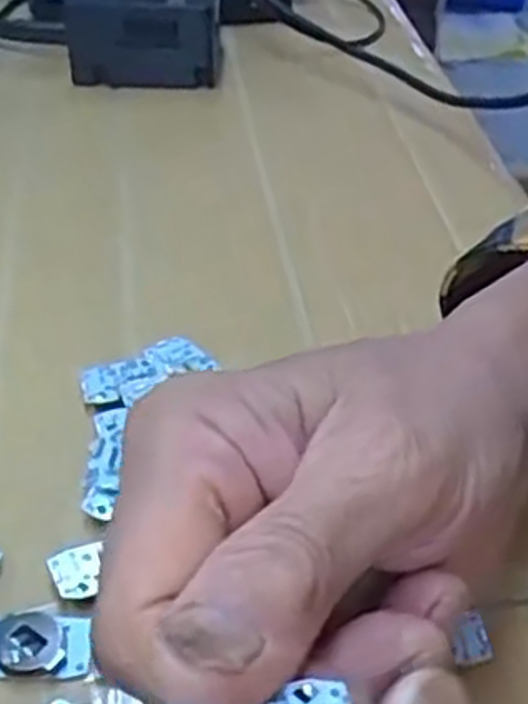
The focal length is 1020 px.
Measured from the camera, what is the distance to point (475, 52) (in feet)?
8.29

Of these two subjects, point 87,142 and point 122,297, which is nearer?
point 122,297

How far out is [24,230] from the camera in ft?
1.44

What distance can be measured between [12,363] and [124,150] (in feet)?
0.56

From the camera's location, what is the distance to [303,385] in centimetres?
20.5

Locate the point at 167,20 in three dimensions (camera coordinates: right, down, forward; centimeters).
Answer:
(-4.9, -16.9, 53.0)

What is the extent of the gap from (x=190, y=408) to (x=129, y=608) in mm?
42

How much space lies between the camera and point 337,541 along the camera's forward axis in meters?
0.18

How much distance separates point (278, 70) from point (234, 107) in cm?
5.4

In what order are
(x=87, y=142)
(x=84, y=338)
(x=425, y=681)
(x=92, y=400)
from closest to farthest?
(x=425, y=681), (x=92, y=400), (x=84, y=338), (x=87, y=142)

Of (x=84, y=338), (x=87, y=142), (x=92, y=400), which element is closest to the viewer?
(x=92, y=400)

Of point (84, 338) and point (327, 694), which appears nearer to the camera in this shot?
point (327, 694)

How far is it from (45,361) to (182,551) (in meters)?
0.20

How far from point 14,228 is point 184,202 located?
7.5 centimetres

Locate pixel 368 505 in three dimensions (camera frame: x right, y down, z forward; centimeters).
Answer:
(1.9, 2.8, 18.4)

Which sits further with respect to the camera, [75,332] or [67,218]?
[67,218]

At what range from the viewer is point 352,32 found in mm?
691

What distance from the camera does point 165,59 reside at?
541 mm

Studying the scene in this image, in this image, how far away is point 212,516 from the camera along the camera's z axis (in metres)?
0.19

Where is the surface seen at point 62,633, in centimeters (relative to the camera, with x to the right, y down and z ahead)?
(-5.3, 7.4, 26.5)

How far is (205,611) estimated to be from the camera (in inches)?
6.64

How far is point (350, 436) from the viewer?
7.54 inches

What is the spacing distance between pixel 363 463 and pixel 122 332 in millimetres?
221
